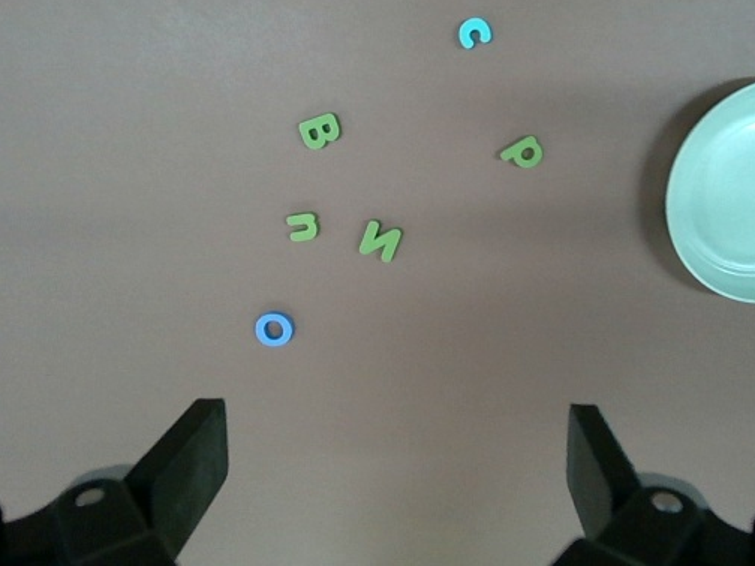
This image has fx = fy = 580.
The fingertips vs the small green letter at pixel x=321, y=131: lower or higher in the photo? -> In the photo, the fingertips appear lower than the small green letter at pixel x=321, y=131.
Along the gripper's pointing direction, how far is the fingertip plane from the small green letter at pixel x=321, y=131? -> The small green letter at pixel x=321, y=131 is 12.9 inches ahead.
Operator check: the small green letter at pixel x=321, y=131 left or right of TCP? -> I'm going with left.
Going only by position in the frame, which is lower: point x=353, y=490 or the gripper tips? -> Point x=353, y=490 is lower in the frame.
